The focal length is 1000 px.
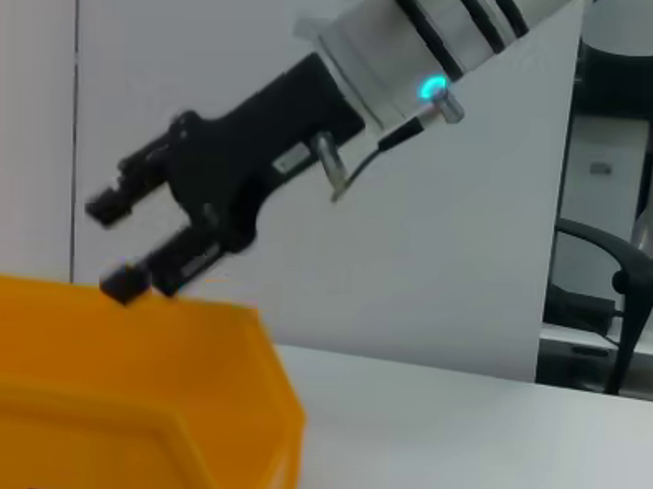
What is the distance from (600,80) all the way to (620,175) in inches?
10.86

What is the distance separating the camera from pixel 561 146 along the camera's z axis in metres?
0.790

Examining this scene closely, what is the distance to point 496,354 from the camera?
32.81 inches

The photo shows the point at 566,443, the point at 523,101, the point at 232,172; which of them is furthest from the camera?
the point at 523,101

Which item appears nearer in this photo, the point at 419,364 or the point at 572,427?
the point at 572,427

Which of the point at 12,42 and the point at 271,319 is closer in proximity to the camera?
the point at 12,42

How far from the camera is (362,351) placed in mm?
849

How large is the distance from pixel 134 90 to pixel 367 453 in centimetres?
36.3

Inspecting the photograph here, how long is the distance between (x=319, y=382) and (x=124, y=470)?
1.106ft

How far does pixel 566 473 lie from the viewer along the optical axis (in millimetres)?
662

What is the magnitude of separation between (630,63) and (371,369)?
170.5cm

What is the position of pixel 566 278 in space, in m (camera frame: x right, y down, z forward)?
(0.603, 0.084, 2.594)

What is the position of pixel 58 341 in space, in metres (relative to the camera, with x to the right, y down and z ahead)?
(-0.152, 0.055, 0.568)

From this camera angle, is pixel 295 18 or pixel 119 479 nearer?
pixel 119 479

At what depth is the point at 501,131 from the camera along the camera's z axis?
79.0cm

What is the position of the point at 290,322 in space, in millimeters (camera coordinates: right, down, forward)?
(-31, 67, 854)

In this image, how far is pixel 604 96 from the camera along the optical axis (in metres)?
2.346

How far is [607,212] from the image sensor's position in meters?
2.518

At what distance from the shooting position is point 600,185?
2.503m

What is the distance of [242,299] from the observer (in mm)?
856

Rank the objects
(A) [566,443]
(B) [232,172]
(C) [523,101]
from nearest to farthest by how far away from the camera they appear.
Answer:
1. (B) [232,172]
2. (A) [566,443]
3. (C) [523,101]

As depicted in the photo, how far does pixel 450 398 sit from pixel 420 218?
14.7 cm

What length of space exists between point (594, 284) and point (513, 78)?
1.894m
